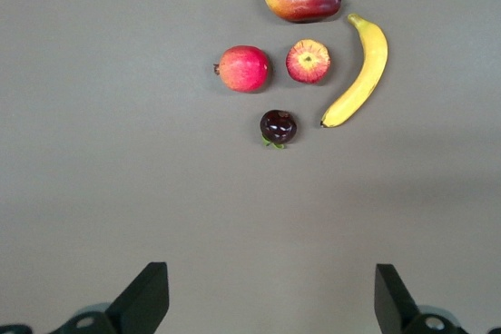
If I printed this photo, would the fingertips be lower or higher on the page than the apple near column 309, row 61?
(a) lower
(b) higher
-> (a) lower
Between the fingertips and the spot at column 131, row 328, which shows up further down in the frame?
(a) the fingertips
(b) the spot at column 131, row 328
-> (b) the spot at column 131, row 328
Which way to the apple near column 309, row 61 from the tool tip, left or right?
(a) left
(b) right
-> (b) right
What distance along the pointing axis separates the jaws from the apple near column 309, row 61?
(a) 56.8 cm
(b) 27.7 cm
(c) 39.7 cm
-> (c) 39.7 cm
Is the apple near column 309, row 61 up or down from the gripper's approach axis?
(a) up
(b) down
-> (a) up
